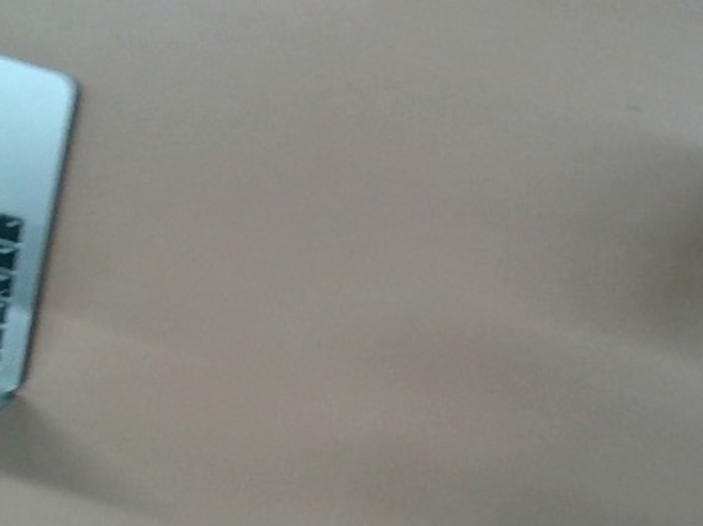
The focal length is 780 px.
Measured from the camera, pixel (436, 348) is 19.8 inches away.
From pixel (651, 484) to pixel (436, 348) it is 7.0 inches.
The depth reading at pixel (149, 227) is 19.3 inches.
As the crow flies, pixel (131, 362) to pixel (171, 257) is 3.0 inches.
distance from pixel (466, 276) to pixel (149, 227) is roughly 8.0 inches
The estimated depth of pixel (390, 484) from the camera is 20.6 inches.
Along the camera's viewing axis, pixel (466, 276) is 19.5 inches out.
